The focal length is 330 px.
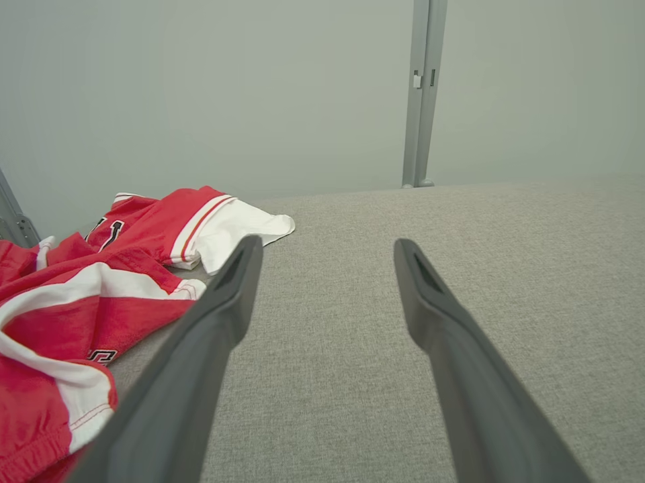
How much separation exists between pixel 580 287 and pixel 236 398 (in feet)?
0.95

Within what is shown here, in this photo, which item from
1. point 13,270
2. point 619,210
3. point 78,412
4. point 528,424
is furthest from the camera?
point 619,210

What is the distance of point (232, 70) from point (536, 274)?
62.5cm

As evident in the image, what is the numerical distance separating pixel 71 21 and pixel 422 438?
0.83 meters

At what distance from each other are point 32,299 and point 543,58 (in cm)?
92.1

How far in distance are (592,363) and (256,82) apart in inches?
26.38

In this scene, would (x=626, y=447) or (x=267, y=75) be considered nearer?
(x=626, y=447)

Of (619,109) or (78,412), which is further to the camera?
(619,109)

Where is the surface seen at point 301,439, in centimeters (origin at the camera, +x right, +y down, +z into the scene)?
(-1.2, 11.7, 19.3)

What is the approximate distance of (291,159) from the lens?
0.74m

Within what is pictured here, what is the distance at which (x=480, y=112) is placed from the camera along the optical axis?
731 mm

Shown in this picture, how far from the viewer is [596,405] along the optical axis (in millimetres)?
200

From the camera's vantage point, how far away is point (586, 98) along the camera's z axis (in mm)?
735

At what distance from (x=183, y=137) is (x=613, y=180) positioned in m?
0.78

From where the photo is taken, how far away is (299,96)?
2.200 ft

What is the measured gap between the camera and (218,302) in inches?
2.95

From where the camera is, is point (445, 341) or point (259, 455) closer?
point (445, 341)

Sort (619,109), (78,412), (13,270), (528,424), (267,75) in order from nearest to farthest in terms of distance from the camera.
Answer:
(528,424) → (78,412) → (13,270) → (267,75) → (619,109)

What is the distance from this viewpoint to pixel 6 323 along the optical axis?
0.608 ft

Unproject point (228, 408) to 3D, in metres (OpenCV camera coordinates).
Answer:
(-0.060, 0.106, 0.208)

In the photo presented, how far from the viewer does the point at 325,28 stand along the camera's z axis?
0.61 meters

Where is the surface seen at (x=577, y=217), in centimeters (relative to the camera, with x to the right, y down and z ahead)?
(29.4, -2.8, 37.6)

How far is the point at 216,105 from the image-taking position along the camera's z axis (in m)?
0.67
